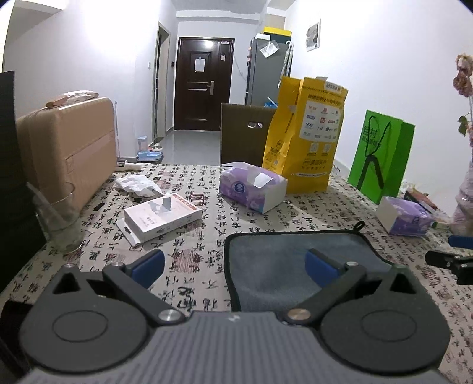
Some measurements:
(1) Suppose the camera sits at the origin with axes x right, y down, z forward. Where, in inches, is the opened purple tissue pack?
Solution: (1.4, -0.7, 18.1)
